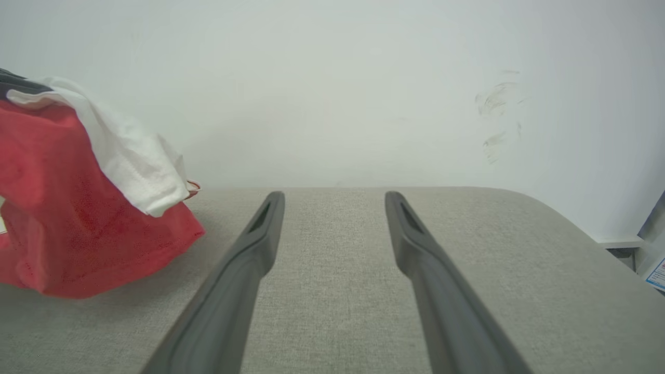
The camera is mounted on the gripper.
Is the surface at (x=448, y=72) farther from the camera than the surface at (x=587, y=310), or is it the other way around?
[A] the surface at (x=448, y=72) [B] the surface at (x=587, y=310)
[A]
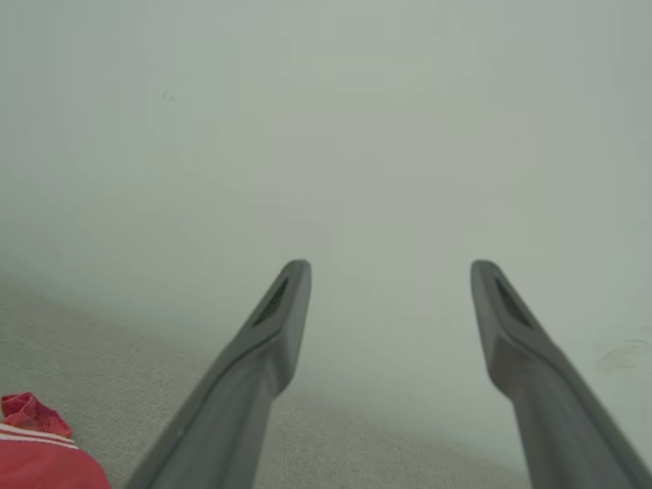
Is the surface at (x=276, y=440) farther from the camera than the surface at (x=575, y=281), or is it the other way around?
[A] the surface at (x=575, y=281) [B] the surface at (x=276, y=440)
[A]
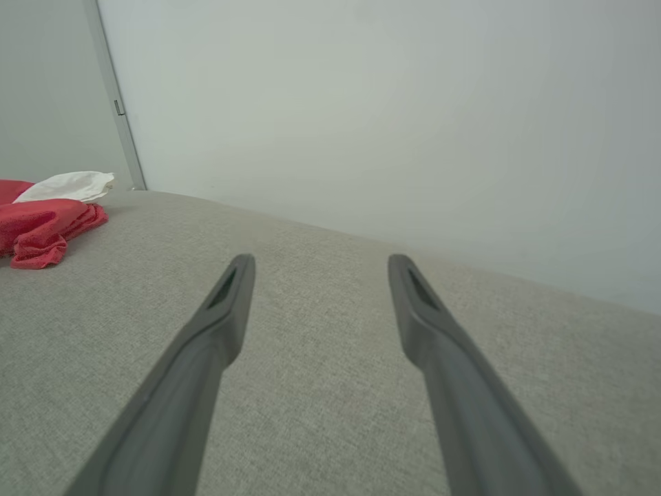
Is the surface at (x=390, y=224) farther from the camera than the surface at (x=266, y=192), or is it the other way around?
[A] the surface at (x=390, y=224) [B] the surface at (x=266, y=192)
[B]
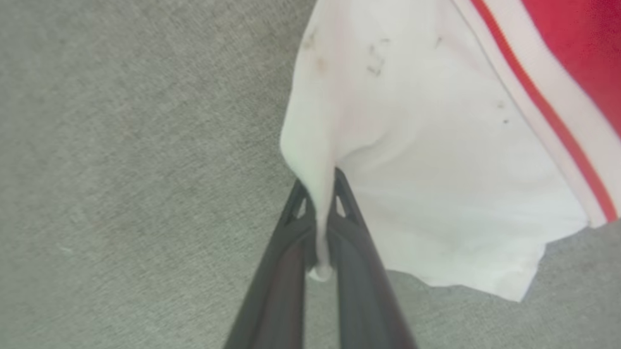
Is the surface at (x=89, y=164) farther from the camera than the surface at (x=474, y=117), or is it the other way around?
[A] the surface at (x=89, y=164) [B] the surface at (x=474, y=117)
[A]
